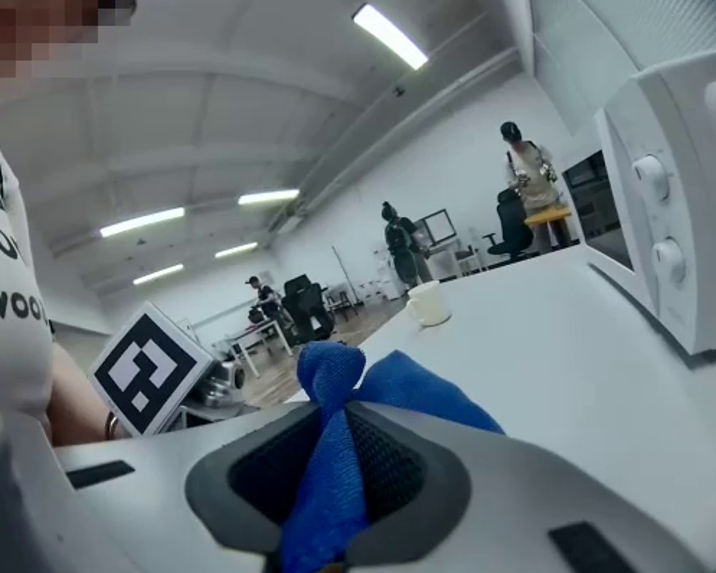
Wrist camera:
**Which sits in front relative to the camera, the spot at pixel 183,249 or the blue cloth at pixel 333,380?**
The blue cloth at pixel 333,380

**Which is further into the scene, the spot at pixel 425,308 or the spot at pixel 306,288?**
The spot at pixel 306,288

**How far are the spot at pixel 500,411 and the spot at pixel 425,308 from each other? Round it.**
1 foot

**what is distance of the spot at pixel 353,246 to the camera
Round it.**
16 feet

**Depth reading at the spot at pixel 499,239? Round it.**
10 feet

